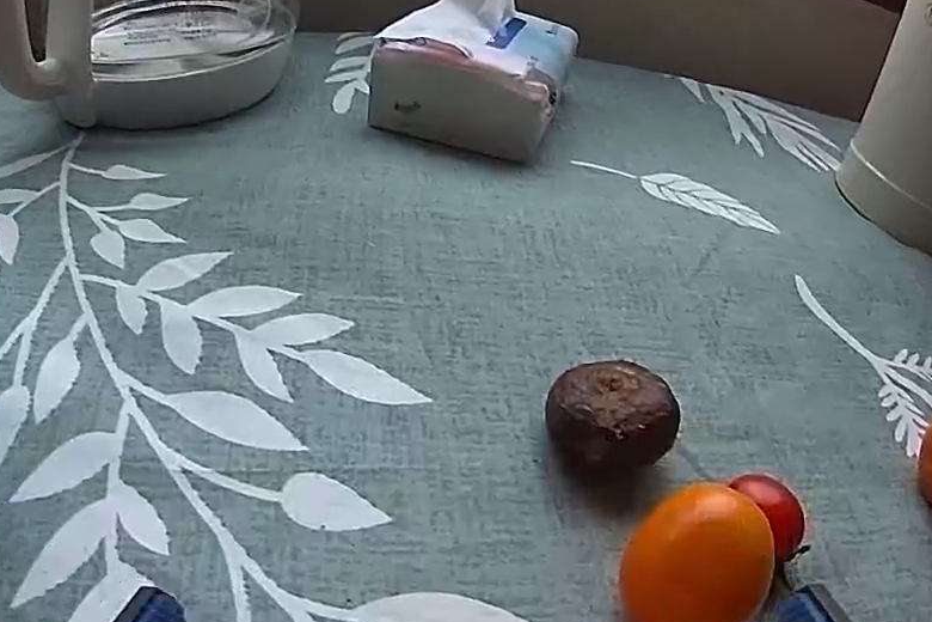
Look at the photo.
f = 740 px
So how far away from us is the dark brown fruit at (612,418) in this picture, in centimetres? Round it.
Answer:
~20cm
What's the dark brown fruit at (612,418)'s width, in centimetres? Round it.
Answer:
~4cm
